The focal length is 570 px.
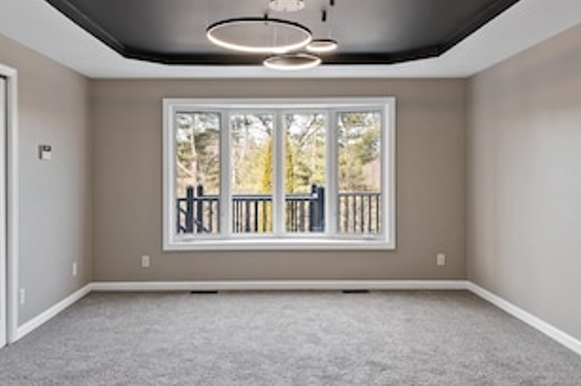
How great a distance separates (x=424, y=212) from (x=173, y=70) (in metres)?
3.10

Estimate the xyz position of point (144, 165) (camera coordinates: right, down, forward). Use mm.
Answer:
(-1606, -303, 6242)

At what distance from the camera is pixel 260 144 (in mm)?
6586

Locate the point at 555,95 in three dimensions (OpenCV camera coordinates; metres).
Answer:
(2.05, -0.76, 4.52)

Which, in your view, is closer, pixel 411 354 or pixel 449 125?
pixel 411 354

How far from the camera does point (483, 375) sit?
3750 mm

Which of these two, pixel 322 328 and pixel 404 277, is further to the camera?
pixel 404 277

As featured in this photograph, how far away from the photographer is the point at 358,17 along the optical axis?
4.38 m

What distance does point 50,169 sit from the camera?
510 cm

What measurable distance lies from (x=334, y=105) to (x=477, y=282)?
8.07 ft

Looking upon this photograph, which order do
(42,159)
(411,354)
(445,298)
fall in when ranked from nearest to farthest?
(411,354)
(42,159)
(445,298)

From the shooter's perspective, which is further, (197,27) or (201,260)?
(201,260)

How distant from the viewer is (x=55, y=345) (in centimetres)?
432

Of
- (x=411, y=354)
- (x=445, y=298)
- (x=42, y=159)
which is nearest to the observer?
(x=411, y=354)

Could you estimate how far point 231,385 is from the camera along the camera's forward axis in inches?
140

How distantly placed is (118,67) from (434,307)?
12.7 ft

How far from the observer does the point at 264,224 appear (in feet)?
21.8

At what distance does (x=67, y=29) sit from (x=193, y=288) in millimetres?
3121

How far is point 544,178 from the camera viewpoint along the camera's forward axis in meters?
4.73

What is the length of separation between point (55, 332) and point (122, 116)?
8.25 ft

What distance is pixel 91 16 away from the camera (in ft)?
13.9

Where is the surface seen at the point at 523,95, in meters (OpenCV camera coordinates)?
(2.02, -0.85, 5.07)

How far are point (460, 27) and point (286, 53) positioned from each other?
55.7 inches
